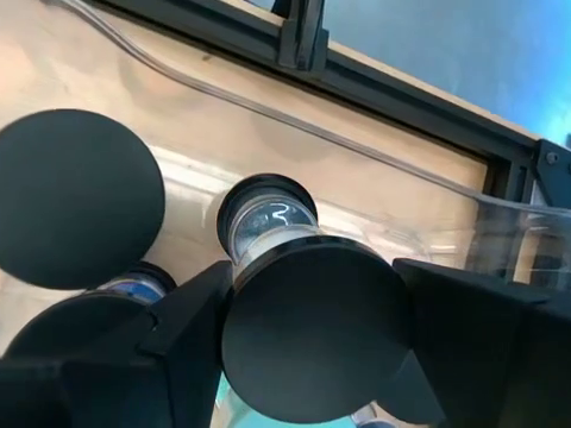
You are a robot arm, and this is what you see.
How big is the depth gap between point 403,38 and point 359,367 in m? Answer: 1.172
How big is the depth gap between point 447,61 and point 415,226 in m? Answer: 1.069
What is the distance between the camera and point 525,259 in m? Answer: 0.246
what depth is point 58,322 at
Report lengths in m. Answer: 0.096
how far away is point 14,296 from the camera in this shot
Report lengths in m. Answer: 0.182
